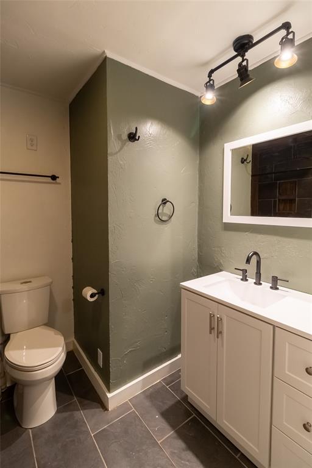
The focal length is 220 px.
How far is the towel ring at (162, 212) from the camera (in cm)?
171.2
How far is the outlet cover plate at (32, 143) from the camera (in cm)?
182.4
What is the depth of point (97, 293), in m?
1.547
